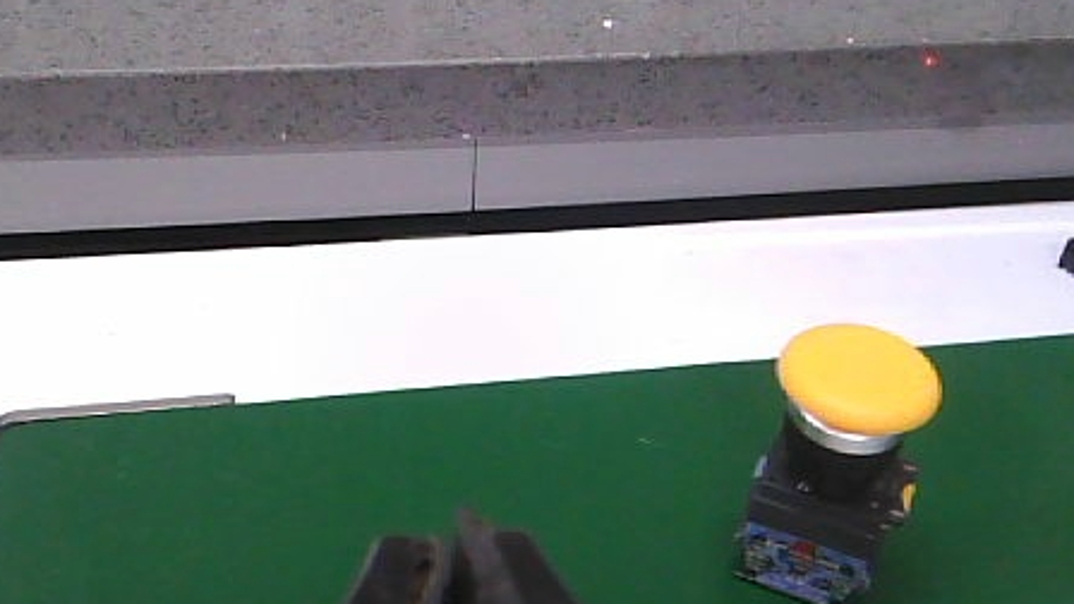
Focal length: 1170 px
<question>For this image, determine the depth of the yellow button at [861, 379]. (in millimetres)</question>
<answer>Approximately 295 mm.</answer>
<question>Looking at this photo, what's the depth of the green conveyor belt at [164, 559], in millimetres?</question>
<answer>Looks like 340 mm.</answer>
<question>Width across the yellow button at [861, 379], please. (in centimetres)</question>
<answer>Just about 3.8 cm.</answer>
